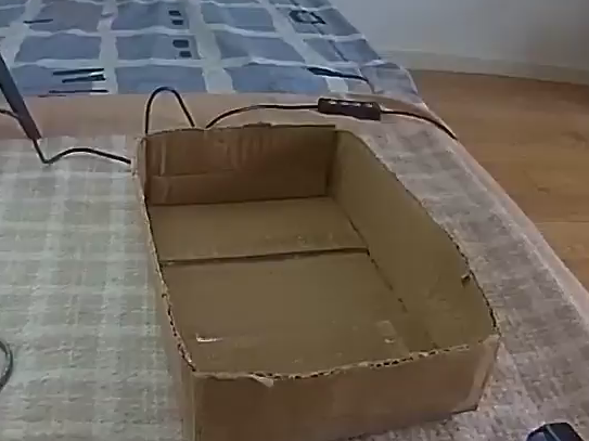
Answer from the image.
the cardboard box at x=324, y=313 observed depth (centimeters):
42.3
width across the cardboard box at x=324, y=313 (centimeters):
19.0
